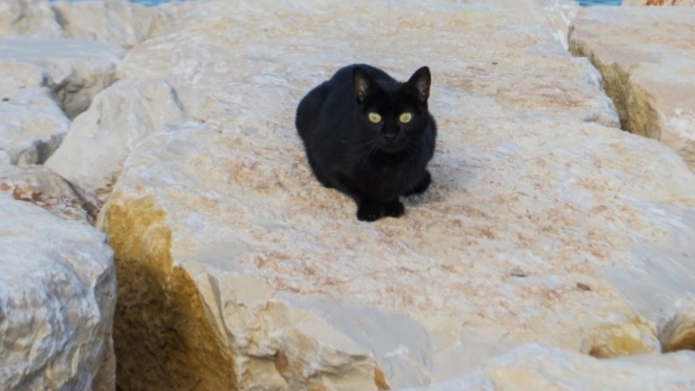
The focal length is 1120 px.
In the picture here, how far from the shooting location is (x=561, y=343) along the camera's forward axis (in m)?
3.40

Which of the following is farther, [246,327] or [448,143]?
[448,143]

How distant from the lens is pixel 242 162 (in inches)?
174

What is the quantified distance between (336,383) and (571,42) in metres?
3.70

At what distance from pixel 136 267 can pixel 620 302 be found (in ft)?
5.58

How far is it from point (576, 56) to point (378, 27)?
3.86ft

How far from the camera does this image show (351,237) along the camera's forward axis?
158 inches

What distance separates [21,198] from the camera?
13.3 ft

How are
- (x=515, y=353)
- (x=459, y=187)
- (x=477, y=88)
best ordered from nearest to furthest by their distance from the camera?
(x=515, y=353) → (x=459, y=187) → (x=477, y=88)

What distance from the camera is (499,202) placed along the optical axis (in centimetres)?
436

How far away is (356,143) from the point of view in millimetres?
4206

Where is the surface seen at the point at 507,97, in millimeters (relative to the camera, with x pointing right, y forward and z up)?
(793, 5505, 484)

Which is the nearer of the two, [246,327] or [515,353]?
[515,353]

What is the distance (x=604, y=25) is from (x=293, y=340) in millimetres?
3706

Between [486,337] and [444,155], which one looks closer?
[486,337]

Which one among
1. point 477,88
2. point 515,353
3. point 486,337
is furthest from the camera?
point 477,88

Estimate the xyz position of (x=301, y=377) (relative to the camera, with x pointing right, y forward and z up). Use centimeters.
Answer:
(-14, 352, -56)

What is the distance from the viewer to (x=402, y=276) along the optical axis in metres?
3.74

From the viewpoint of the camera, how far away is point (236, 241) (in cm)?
389

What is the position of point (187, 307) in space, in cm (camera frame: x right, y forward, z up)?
(-54, 385, -38)

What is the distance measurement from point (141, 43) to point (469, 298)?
137 inches

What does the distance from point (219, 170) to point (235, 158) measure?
133mm

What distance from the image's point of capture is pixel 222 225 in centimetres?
398
